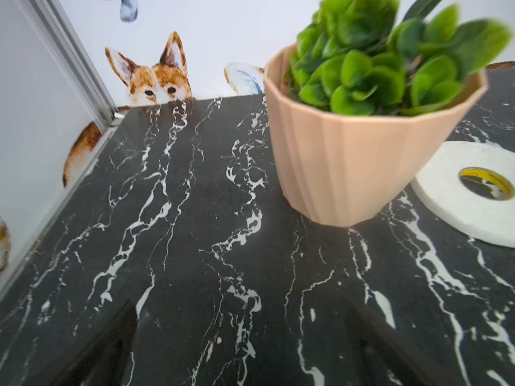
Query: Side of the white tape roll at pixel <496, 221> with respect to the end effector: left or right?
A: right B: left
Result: A
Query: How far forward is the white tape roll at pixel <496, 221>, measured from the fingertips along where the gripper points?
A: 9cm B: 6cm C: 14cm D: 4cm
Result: A
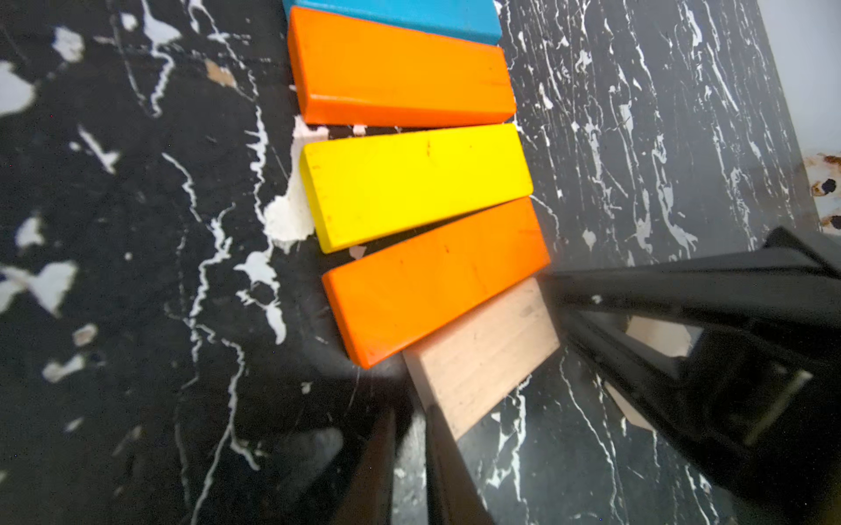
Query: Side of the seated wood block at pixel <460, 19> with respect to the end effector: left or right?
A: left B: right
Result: B
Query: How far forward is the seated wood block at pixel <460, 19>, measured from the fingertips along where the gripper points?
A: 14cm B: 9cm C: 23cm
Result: B
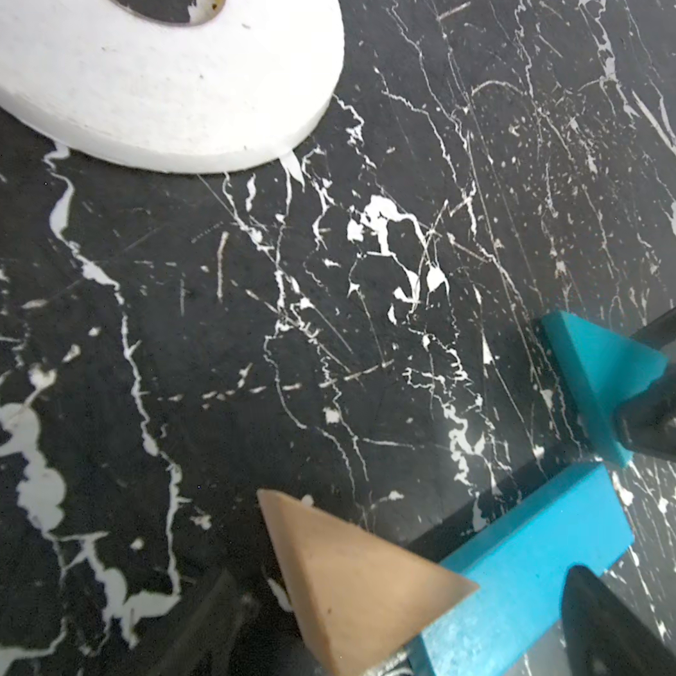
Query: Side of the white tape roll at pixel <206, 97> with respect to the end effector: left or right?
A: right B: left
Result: B
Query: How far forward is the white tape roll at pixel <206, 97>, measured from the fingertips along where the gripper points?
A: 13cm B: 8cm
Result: B
